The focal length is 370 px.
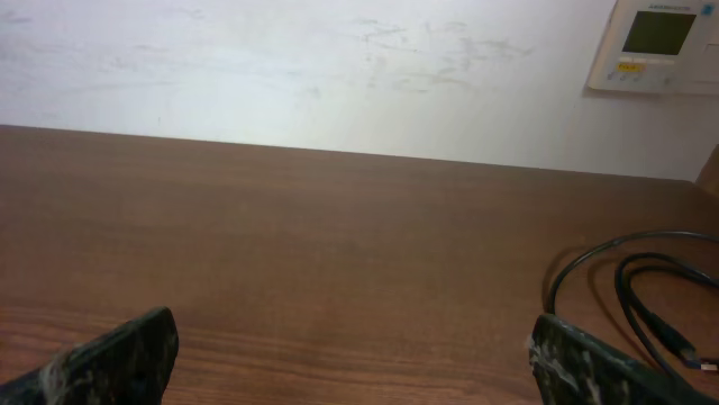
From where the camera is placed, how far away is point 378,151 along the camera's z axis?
0.626 meters

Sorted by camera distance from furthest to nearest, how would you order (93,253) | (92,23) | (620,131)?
(620,131), (92,23), (93,253)

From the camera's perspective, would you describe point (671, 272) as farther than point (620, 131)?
No

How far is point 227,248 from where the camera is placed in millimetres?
384

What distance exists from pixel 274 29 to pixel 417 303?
438 mm

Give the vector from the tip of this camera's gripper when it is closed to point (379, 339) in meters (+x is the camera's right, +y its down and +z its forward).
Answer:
(0.019, 0.078, 0.203)

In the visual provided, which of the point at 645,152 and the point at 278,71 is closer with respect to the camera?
the point at 278,71

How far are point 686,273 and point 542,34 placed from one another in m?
0.358

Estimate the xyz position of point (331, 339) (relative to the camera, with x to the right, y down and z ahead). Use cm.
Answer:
(-2.0, 11.2, 29.5)

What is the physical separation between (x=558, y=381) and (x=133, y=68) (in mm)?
679

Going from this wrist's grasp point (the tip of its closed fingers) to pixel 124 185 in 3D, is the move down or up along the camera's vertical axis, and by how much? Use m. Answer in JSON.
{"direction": "up", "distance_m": 0.056}

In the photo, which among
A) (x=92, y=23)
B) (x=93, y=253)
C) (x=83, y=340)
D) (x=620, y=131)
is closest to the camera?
(x=83, y=340)

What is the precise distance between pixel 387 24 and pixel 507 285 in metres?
0.392

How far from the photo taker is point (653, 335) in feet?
1.047

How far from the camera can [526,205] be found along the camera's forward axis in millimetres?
510

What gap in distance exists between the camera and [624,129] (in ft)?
1.930

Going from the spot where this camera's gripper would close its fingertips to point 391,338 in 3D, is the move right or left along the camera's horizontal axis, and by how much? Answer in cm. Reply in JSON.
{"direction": "right", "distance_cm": 2.9}

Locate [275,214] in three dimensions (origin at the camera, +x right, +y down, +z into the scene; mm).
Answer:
(-98, 16, 446)

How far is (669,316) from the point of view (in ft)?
1.119

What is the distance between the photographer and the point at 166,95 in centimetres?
59.1

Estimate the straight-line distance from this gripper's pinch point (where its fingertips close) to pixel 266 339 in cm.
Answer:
22.1

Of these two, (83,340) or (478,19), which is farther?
(478,19)

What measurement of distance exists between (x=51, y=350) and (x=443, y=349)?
0.298 m

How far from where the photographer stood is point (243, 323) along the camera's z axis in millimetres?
301

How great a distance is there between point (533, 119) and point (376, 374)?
0.491m

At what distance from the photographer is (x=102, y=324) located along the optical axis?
291 millimetres

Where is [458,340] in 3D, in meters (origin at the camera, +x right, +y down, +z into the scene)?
(0.085, 0.115, 0.301)
